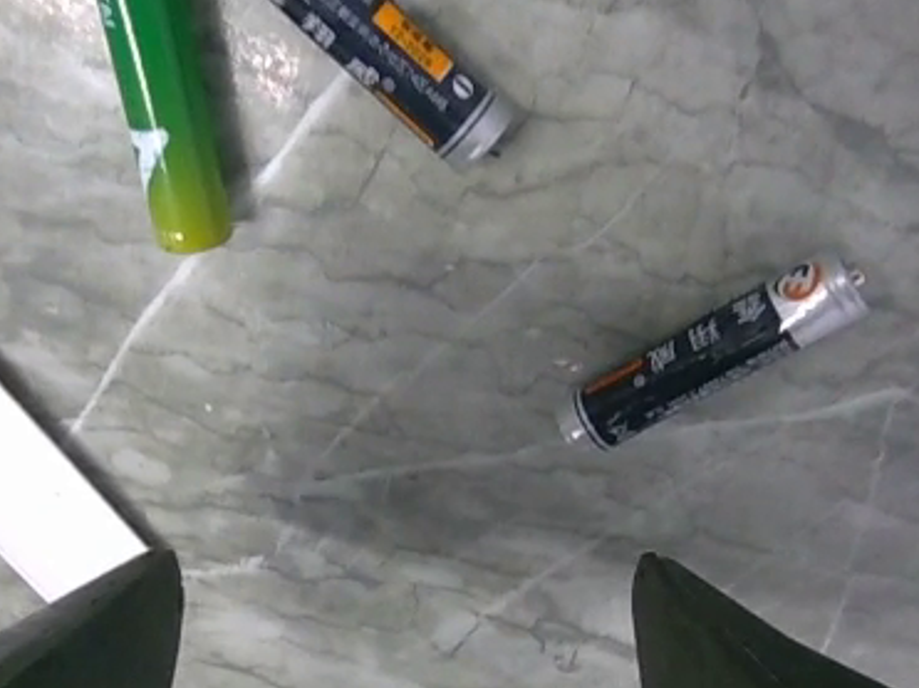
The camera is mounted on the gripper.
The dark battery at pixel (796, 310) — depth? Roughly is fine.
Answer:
~121 millimetres
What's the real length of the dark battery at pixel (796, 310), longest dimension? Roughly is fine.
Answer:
~46 millimetres
